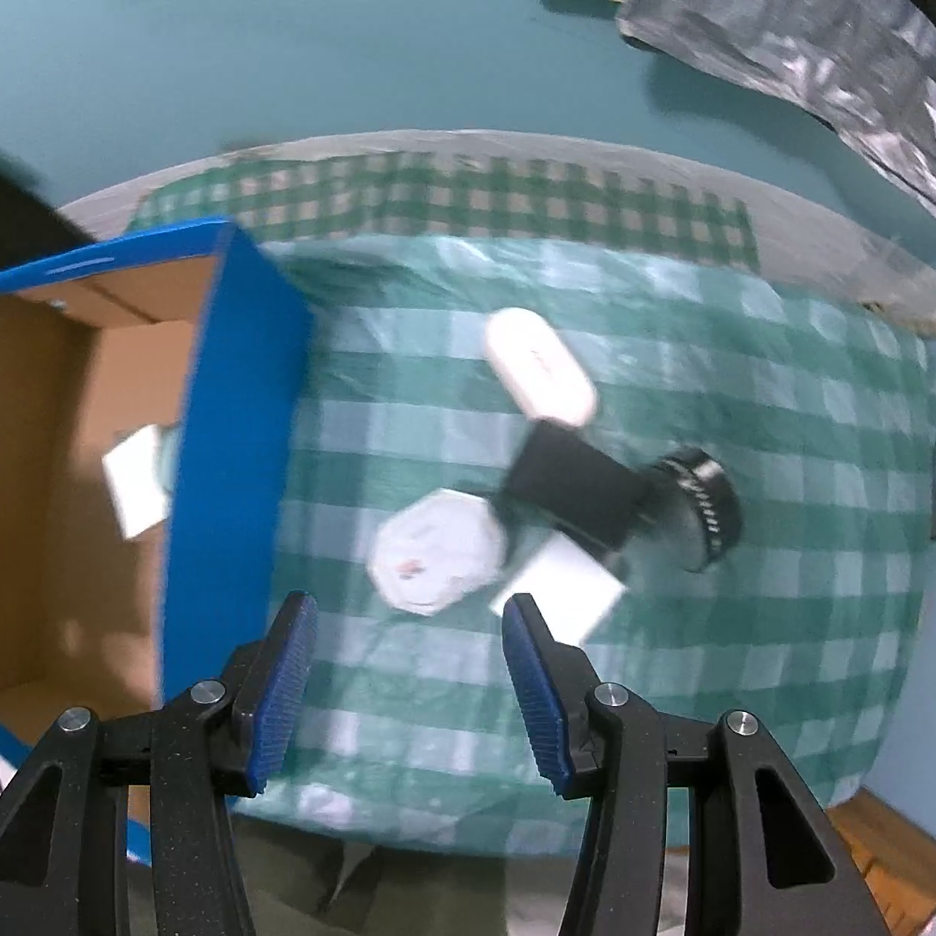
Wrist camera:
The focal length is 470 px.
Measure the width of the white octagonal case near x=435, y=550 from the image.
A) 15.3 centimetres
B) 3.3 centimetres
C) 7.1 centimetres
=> C) 7.1 centimetres
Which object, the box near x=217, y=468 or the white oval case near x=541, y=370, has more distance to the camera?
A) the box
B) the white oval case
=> B) the white oval case
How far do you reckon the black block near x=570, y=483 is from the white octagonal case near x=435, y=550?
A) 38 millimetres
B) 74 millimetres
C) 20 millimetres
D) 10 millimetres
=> B) 74 millimetres
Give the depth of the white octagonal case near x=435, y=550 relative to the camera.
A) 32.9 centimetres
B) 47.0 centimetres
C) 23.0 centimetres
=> C) 23.0 centimetres
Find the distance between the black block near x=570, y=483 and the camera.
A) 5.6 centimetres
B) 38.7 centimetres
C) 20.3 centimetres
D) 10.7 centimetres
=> C) 20.3 centimetres
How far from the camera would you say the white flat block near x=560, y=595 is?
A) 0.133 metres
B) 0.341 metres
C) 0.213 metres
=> C) 0.213 metres
